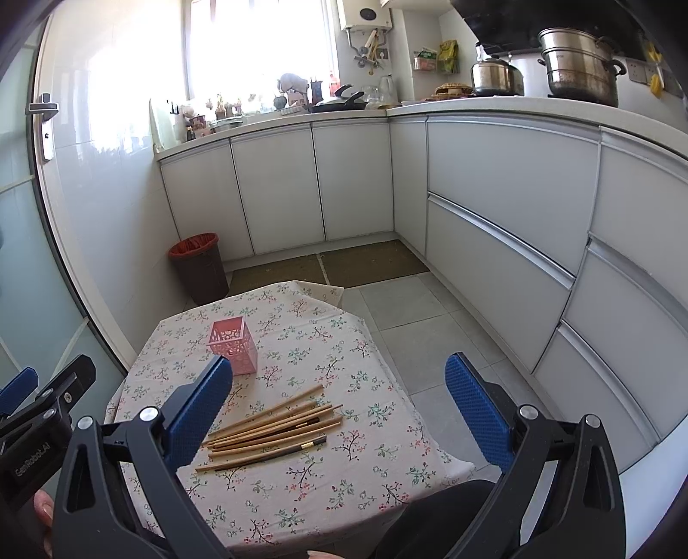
What's the camera's distance to pixel (x=456, y=430) (cm)? Roughly is fine. -> 58 centimetres
Who is nearer to the camera, pixel (x=412, y=398) or pixel (x=301, y=421)? -> Pixel (x=301, y=421)
distance from camera to pixel (x=183, y=264) (cm)? Roughly is fine. -> 105 centimetres
Does the camera see pixel (x=143, y=217) from a shorter distance than pixel (x=244, y=119)? Yes or no? -> Yes
how far away is pixel (x=444, y=69) from the camera in this shot
Measure in cm. Roughly is fine. -> 113 centimetres
How long would a straight line from pixel (x=143, y=217) to pixel (x=444, y=69) be (cm)? Roughly is fine. -> 182 centimetres
Not the pixel distance, the real one: how far is pixel (x=183, y=264) from pixel (x=244, y=119) (cm)? Roughly is fine. -> 108 centimetres
